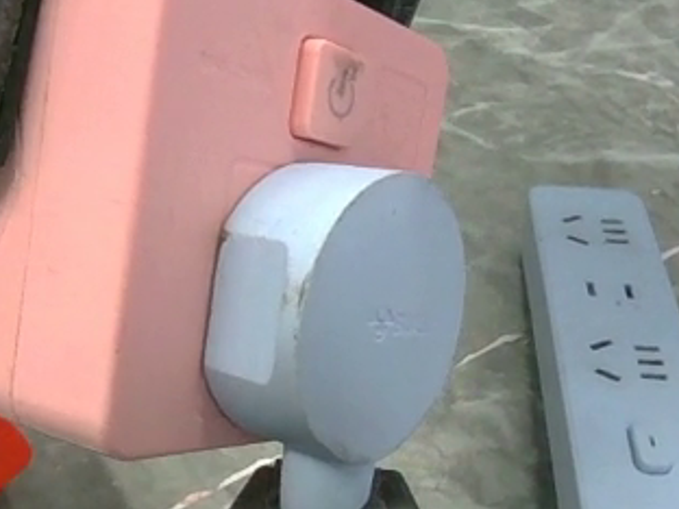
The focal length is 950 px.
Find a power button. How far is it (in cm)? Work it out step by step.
Location: (329, 72)
Edges: (326, 145), (340, 46)
Apparent size = sqrt((340 - 326)^2 + (145 - 46)^2) = 100 px
Physical size: about 1.2 cm
Distance = focal length * physical size / apparent size = 950 * 1.2 / 100 = 11.4 cm
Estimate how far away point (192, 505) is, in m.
0.308
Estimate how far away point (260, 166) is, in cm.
11.2
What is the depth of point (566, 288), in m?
0.320
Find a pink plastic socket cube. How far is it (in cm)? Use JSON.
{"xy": [220, 72], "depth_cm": 10.5}
